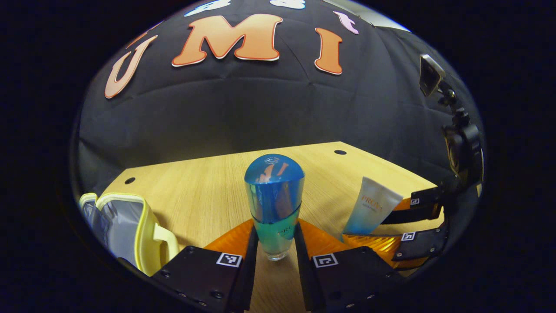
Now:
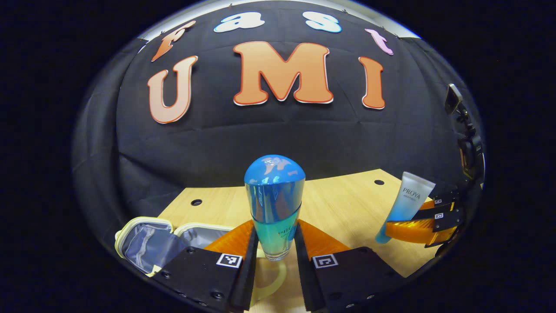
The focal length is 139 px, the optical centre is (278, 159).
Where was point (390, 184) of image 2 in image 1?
[354, 154]
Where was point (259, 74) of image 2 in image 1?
[203, 38]
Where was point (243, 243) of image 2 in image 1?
on the gripper
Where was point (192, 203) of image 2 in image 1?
[126, 182]
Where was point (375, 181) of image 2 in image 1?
[335, 151]
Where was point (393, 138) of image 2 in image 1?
[353, 107]
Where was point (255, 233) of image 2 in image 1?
on the gripper
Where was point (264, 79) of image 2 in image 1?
[206, 42]
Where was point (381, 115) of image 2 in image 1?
[338, 81]
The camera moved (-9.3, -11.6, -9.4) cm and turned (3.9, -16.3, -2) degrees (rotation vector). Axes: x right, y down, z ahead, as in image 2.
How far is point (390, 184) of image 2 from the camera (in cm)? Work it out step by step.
Match in image 1: (354, 154)
Lens distortion: too large to triangulate
Estimated depth ~ 50.7 cm
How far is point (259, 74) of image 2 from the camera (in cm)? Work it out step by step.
Match in image 1: (203, 38)
Lens distortion: too large to triangulate
Estimated depth ~ 41.2 cm
